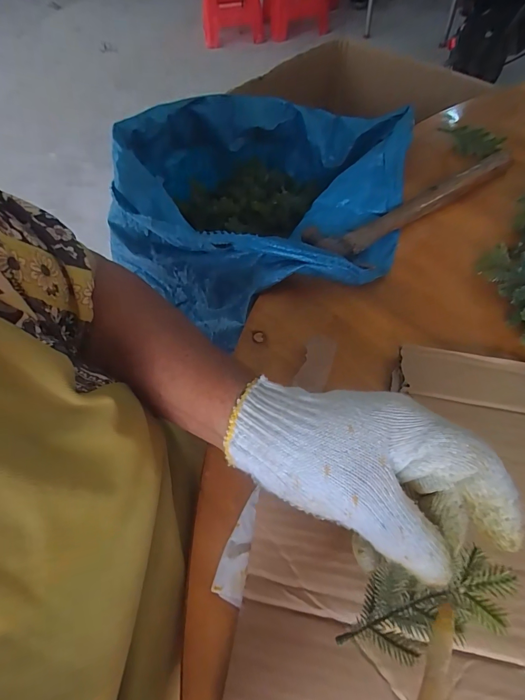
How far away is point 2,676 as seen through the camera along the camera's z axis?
0.159 meters

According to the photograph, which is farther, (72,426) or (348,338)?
(348,338)

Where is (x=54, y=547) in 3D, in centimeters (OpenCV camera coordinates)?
(-9.7, 9.2, 17.6)

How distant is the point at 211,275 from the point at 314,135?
28.3 cm

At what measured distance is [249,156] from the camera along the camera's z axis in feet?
1.989

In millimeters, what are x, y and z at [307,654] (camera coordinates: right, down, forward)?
(27, 184, 230)

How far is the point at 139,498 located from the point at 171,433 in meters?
0.105

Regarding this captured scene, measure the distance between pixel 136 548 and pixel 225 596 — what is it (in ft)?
0.249

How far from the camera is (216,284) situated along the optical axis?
44.9cm

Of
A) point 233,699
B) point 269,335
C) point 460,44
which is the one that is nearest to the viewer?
point 233,699

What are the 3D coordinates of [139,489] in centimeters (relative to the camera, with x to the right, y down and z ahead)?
(-7.2, 8.2, 22.2)

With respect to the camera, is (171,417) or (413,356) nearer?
(171,417)

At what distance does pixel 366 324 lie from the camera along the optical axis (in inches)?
14.20

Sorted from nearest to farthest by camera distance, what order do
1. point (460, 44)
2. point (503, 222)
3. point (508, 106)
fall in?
point (503, 222)
point (508, 106)
point (460, 44)

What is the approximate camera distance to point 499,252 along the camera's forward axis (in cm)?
38.3

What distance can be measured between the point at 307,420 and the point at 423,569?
0.292ft

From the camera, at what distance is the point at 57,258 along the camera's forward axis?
0.245m

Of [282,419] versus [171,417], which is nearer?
[282,419]

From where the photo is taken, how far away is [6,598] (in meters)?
0.159

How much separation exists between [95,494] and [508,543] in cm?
20.2

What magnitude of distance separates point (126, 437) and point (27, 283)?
0.103 meters

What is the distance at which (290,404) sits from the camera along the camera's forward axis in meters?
0.203

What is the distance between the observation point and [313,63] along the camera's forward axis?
3.361ft
